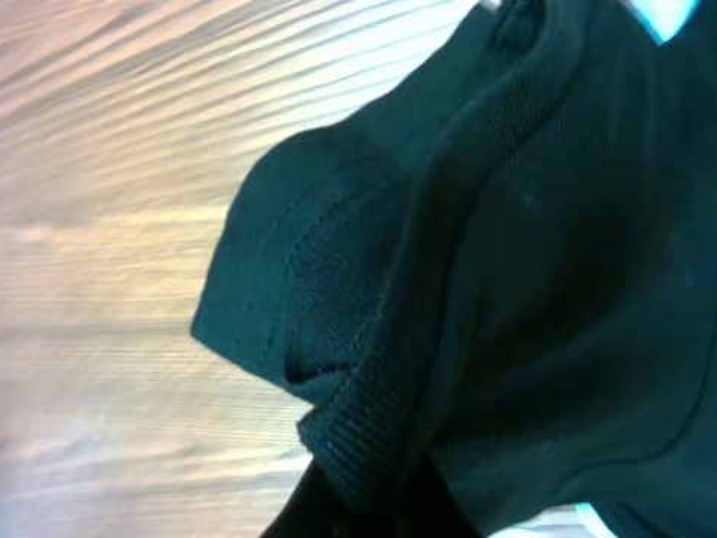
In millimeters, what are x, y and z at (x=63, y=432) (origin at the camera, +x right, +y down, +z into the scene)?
(-225, 125, 374)

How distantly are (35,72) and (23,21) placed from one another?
1.26 inches

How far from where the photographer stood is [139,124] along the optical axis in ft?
1.002

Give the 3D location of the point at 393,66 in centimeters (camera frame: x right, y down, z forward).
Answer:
(1.9, -10.7, 25.4)

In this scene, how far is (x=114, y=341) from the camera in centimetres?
34.3

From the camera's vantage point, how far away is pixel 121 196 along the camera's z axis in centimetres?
31.9

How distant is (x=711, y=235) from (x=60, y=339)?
1.353 ft

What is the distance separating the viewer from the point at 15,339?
1.216ft

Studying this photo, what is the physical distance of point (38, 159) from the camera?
33.4 cm

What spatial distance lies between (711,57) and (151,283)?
332 mm

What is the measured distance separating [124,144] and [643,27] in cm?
29.5

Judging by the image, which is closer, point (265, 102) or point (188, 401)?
point (265, 102)

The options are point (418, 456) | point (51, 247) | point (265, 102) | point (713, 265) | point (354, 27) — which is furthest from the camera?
point (51, 247)

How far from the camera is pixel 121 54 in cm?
30.0

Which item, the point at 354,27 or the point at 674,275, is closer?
the point at 674,275

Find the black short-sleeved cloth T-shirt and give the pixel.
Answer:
(571, 224)

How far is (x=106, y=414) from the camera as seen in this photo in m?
0.357

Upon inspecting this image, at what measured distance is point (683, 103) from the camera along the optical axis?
0.703 feet
